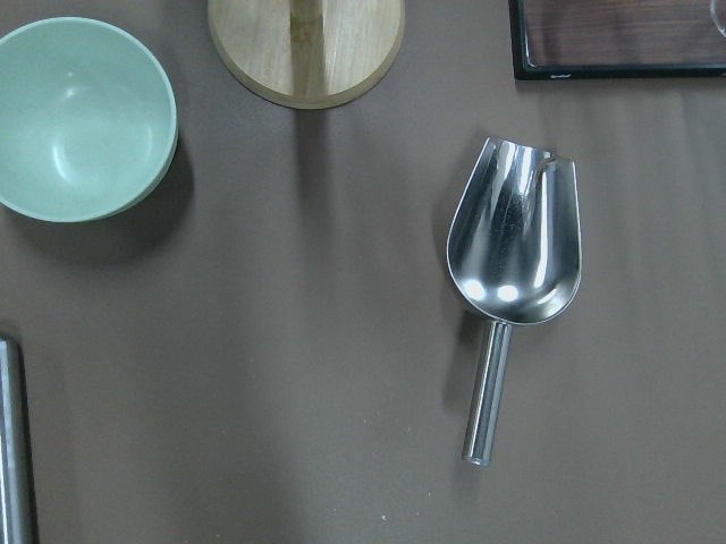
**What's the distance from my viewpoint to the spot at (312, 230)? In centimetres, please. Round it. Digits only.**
39

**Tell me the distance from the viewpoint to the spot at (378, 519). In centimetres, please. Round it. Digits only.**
38

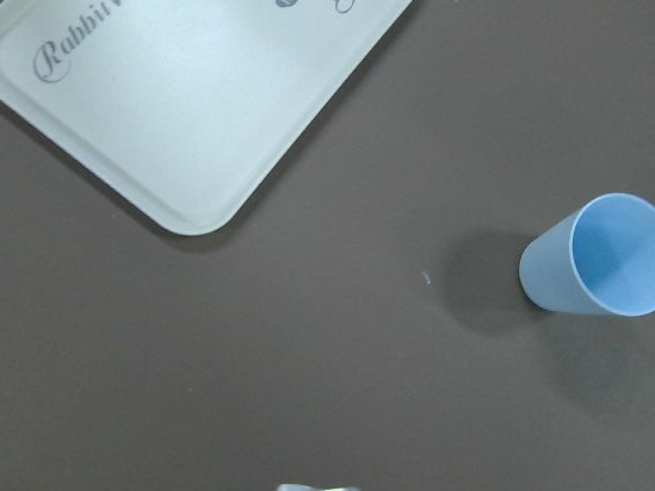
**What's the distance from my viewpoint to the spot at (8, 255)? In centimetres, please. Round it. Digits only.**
36

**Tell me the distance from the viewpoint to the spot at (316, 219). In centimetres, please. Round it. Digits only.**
40

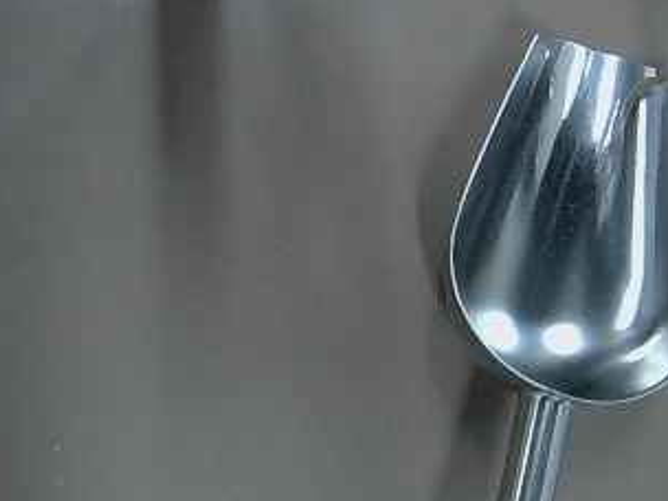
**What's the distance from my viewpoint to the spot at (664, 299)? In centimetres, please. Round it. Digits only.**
38

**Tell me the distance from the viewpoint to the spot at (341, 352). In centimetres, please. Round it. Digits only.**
39

